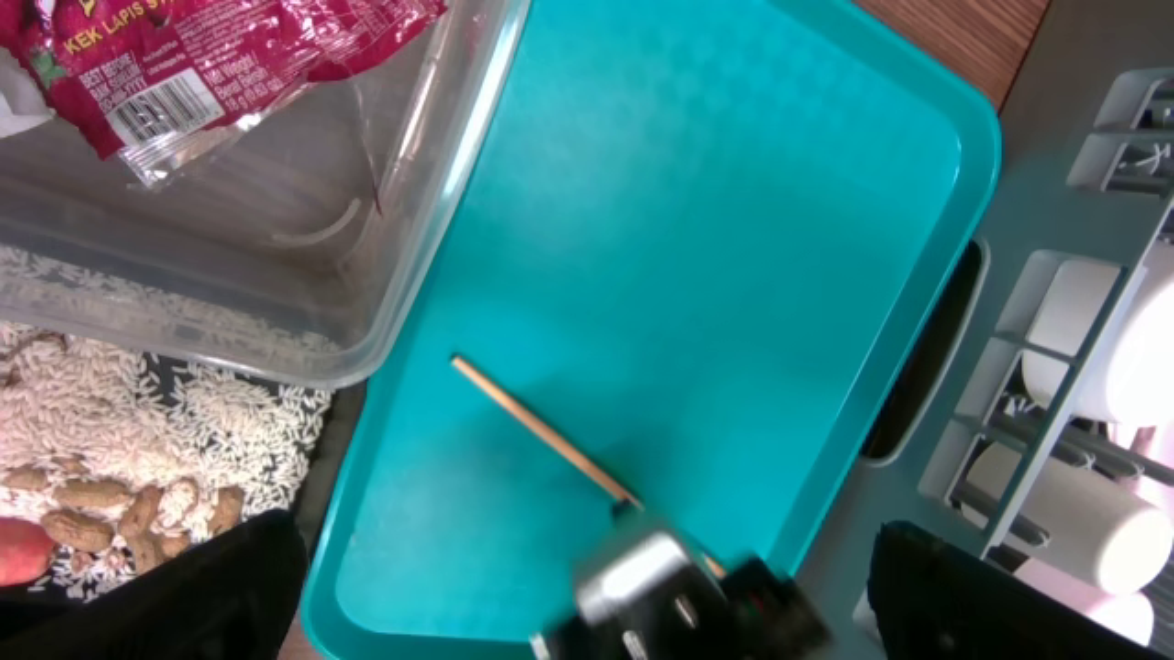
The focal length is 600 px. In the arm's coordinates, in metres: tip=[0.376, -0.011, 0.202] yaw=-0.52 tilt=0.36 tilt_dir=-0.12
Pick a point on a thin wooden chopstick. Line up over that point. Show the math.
Thin wooden chopstick: at (542, 431)
Where the gripper would land: (445, 272)
Offset right in the picture: about 0.045 m
Offset up in the picture: about -0.089 m
Picture right, in the arm's axes = (cos(yaw), sin(yaw)) = (cos(-0.52), sin(-0.52)) = (0.868, -0.497)
Picture up, in the arm's axes = (-sin(yaw), cos(yaw)) = (0.497, 0.868)
Move = offset right * picture right + offset up * picture up = 0.045 * (0.868, -0.497) + (-0.089) * (0.497, 0.868) = (-0.005, -0.100) m
New position = tip + move = (0.376, -0.011) + (-0.005, -0.100) = (0.371, -0.111) m
Length of the move = sqrt((-0.005)^2 + (-0.100)^2) = 0.100 m
Lined up to begin with (within 0.02 m)? 0.100 >= 0.02, so no
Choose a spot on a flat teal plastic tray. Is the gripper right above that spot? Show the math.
Flat teal plastic tray: at (734, 220)
Where the gripper would land: (445, 272)
Offset right in the picture: about 0.154 m
Offset up in the picture: about 0.019 m
Picture right, in the arm's axes = (cos(yaw), sin(yaw)) = (cos(-0.52), sin(-0.52)) = (0.868, -0.497)
Picture up, in the arm's axes = (-sin(yaw), cos(yaw)) = (0.497, 0.868)
Move = offset right * picture right + offset up * picture up = 0.154 * (0.868, -0.497) + 0.019 * (0.497, 0.868) = (0.143, -0.060) m
New position = tip + move = (0.376, -0.011) + (0.143, -0.060) = (0.519, -0.071) m
Length of the move = sqrt(0.143^2 + (-0.060)^2) = 0.155 m
Lined up (within 0.02 m)? 0.155 >= 0.02, so no
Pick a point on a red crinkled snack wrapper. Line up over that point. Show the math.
Red crinkled snack wrapper: at (239, 66)
Where the gripper would land: (445, 272)
Offset right in the picture: about -0.068 m
Offset up in the picture: about 0.085 m
Picture right, in the arm's axes = (cos(yaw), sin(yaw)) = (cos(-0.52), sin(-0.52)) = (0.868, -0.497)
Picture up, in the arm's axes = (-sin(yaw), cos(yaw)) = (0.497, 0.868)
Move = offset right * picture right + offset up * picture up = -0.068 * (0.868, -0.497) + 0.085 * (0.497, 0.868) = (-0.017, 0.108) m
New position = tip + move = (0.376, -0.011) + (-0.017, 0.108) = (0.359, 0.097) m
Length of the move = sqrt((-0.017)^2 + 0.108^2) = 0.109 m
Lined up to begin with (within 0.02 m)? 0.109 >= 0.02, so no
